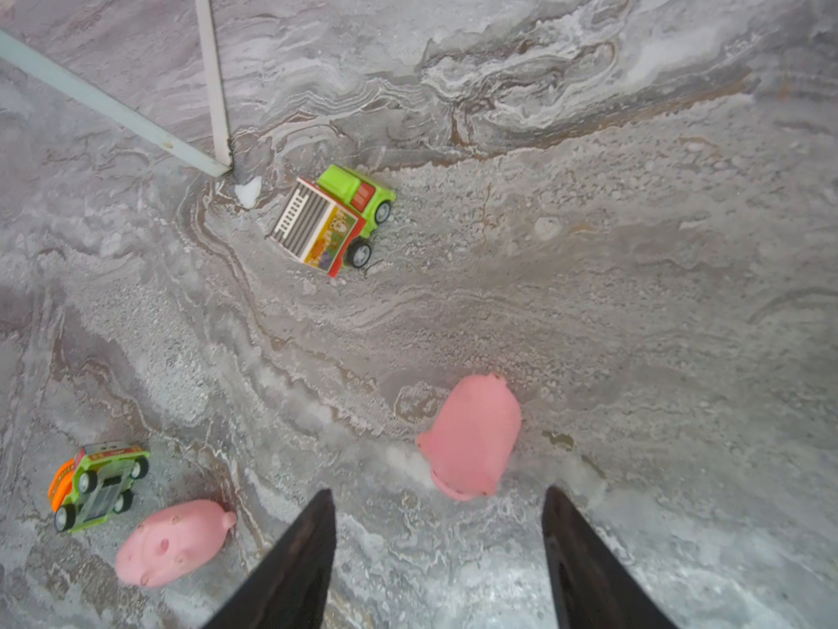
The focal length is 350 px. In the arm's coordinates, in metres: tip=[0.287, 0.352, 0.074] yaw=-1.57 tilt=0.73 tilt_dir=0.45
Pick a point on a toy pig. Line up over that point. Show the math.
Toy pig: at (176, 540)
Spot straight below the gripper: (467, 479)
Gap right in the picture: about -0.145 m
Gap up in the picture: about -0.040 m
Picture right, in the arm's axes = (cos(yaw), sin(yaw)) = (cos(-1.57), sin(-1.57)) = (0.001, -1.000)
Picture up, in the arm's axes = (-sin(yaw), cos(yaw)) = (1.000, 0.001)
Move = gap right * picture right + gap up * picture up = -0.145 * (0.001, -1.000) + (-0.040) * (1.000, 0.001) = (-0.040, 0.145) m
Goal = tip + move = (0.287, 0.352) + (-0.040, 0.145) = (0.247, 0.497) m
Length of the move = sqrt((-0.040)^2 + 0.145^2) = 0.150 m
Lined up before moving (within 0.02 m)? 0.150 >= 0.02, so no
